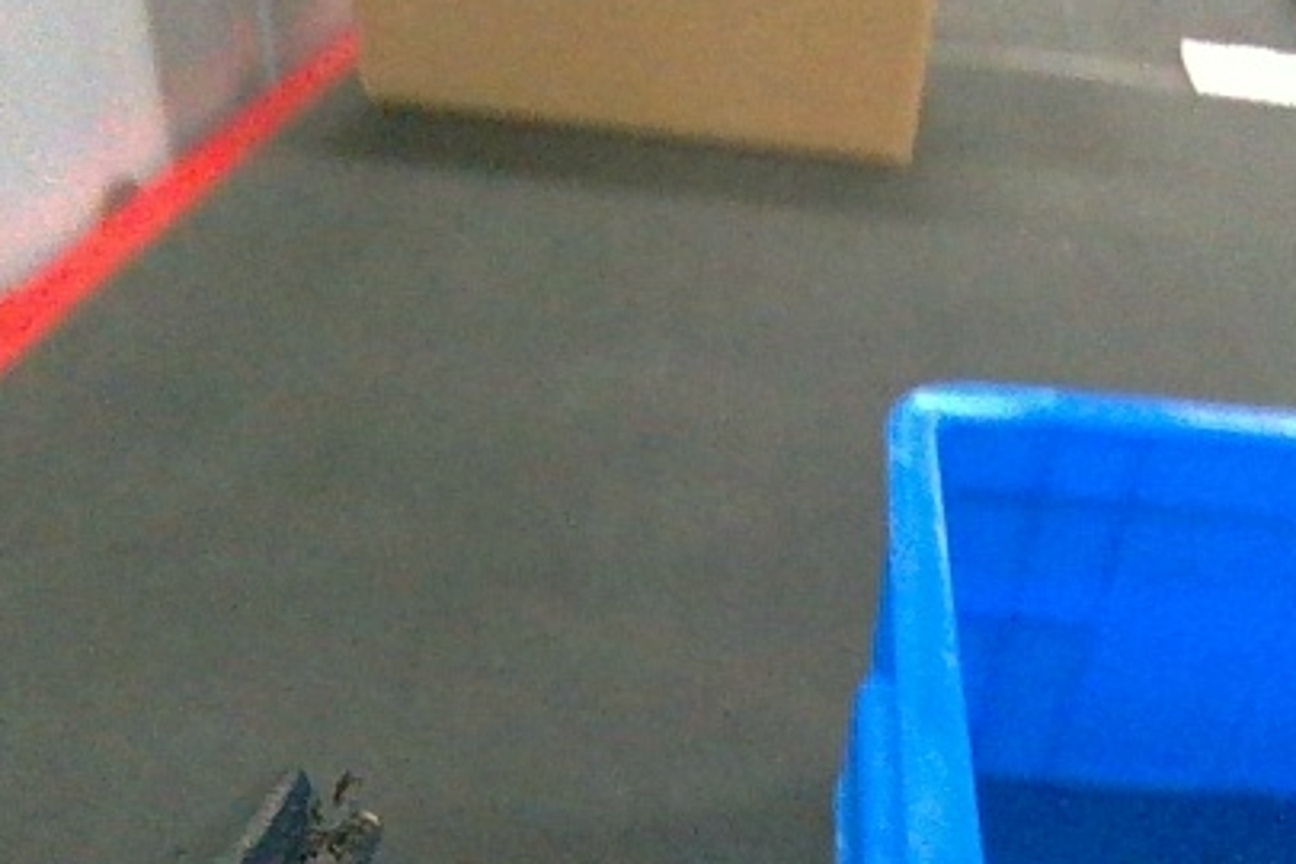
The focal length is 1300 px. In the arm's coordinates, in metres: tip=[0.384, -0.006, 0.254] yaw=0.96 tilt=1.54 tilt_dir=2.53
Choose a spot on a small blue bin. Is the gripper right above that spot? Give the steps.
Small blue bin: pixel (1185, 635)
Going straight down, the gripper lands: below the picture
Gap right in the picture: about 0.143 m
Gap up in the picture: about 0.275 m
Picture right, in the arm's axes = (cos(yaw), sin(yaw)) = (cos(0.96), sin(0.96)) = (0.574, 0.819)
Picture up, in the arm's axes = (-sin(yaw), cos(yaw)) = (-0.819, 0.574)
Move = gap right * picture right + gap up * picture up = 0.143 * (0.574, 0.819) + 0.275 * (-0.819, 0.574) = (-0.143, 0.275) m
Goal = tip + move = (0.384, -0.006) + (-0.143, 0.275) = (0.241, 0.269) m
Distance to move = sqrt((-0.143)^2 + 0.275^2) = 0.310 m
Lined up (within 0.02 m)? 0.310 >= 0.02, so no
